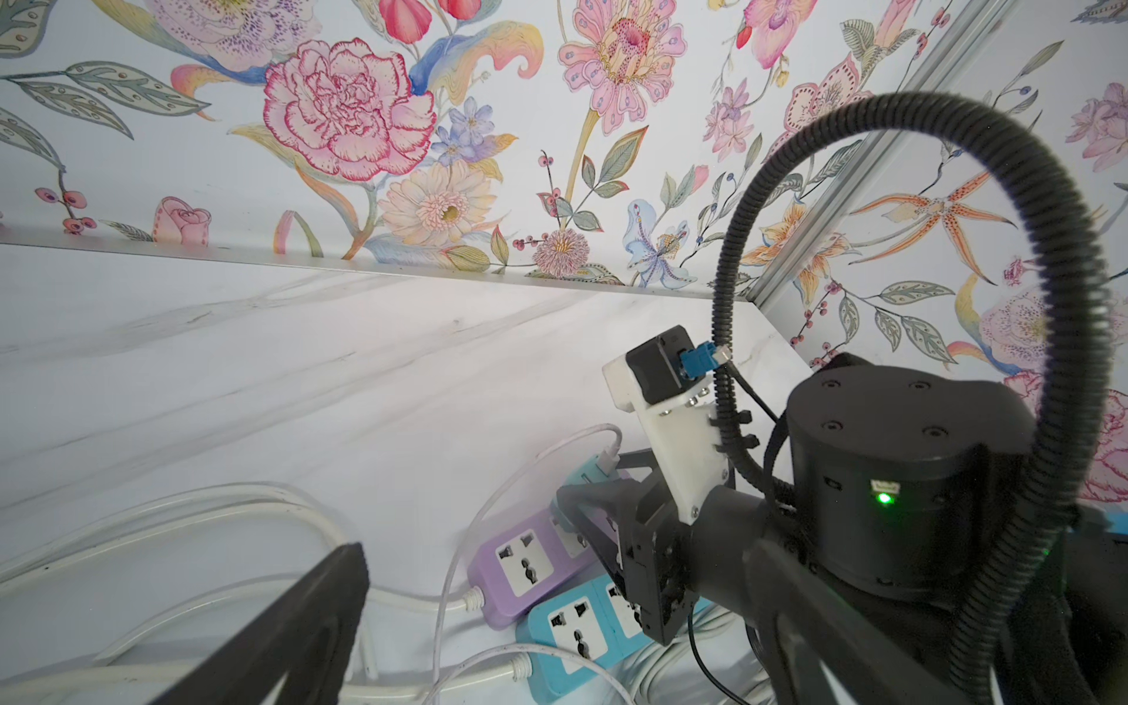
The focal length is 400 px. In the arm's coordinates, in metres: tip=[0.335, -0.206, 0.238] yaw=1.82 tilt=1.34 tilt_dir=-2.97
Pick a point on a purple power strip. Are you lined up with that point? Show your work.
Purple power strip: pixel (523, 564)
Going straight down, the gripper lands: below the image
Error right in the image ≈ 0.042 m
Error up in the image ≈ 0.078 m
Image right, in the arm's axes = (cos(yaw), sin(yaw)) = (cos(1.82), sin(1.82)) = (-0.247, 0.969)
Image up, in the arm's axes = (-sin(yaw), cos(yaw)) = (-0.969, -0.247)
Move = error right × image right + error up × image up = 0.042 × (-0.247, 0.969) + 0.078 × (-0.969, -0.247) = (-0.086, 0.021) m
Goal = tip + move = (0.335, -0.206) + (-0.086, 0.021) = (0.249, -0.185) m
Length of the move = √((-0.086)² + 0.021²) = 0.089 m
Lined up (within 0.02 m)? 0.089 ≥ 0.02, so no
